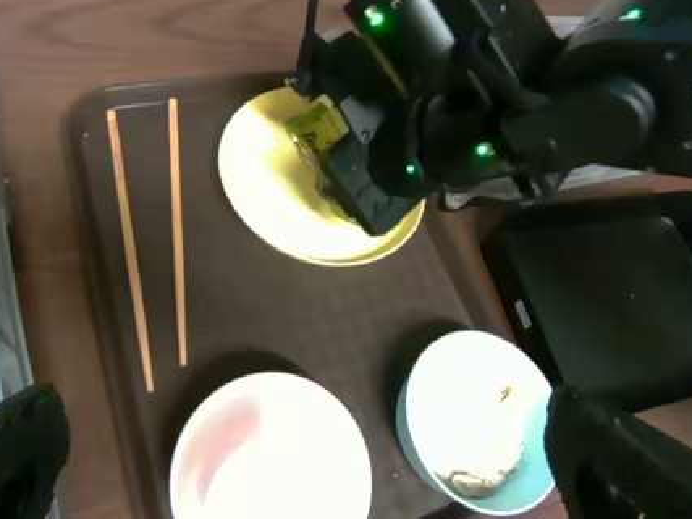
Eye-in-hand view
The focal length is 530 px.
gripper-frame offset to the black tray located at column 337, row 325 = right: 27 mm, then down: 177 mm, then forward: 265 mm
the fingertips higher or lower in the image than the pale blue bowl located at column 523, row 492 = higher
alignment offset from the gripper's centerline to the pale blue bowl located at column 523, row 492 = right: 151 mm, then down: 246 mm
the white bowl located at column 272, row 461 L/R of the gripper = left
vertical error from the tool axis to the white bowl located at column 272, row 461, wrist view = down: 217 mm
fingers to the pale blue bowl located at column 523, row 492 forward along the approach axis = 170 mm
